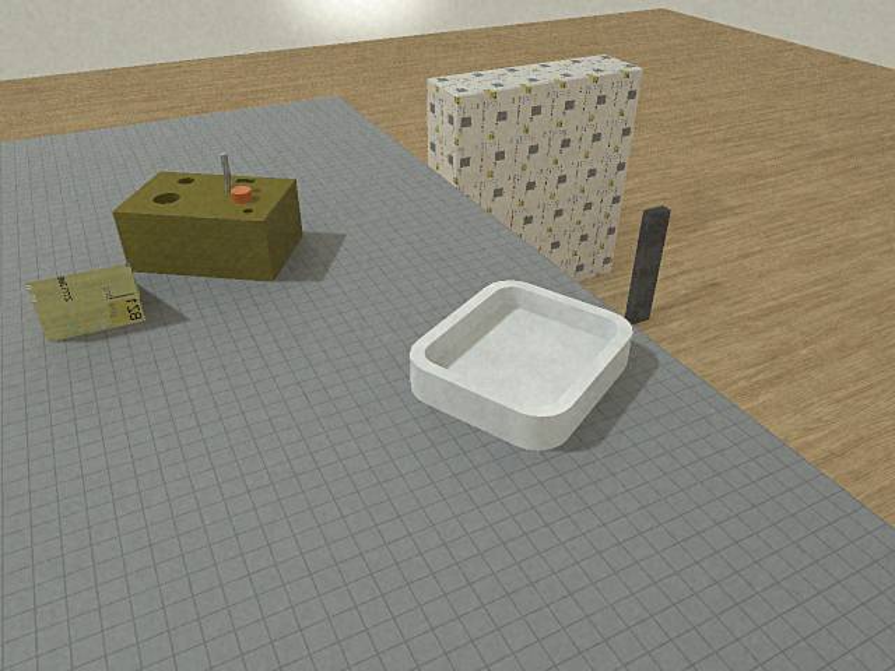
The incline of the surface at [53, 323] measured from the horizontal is 90°.
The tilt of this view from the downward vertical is 55°.
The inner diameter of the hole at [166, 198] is 0.016 meters.
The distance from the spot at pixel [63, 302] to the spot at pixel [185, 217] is 0.084 meters.
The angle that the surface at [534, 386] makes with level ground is 0°.
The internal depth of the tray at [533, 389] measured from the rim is 0.013 meters.
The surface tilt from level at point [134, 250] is 90°.
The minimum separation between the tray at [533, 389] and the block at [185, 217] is 0.128 meters.
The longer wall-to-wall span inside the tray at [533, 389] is 0.084 meters.
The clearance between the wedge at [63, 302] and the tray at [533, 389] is 0.162 meters.
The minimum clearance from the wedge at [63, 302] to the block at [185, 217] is 0.013 meters.
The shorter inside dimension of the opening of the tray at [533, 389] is 0.072 meters.
